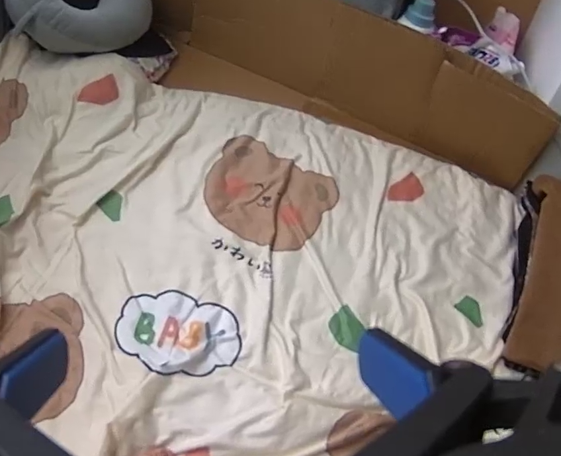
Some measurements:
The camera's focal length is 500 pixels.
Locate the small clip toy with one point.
Not in frame.
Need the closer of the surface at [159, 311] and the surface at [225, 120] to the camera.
surface at [159, 311]
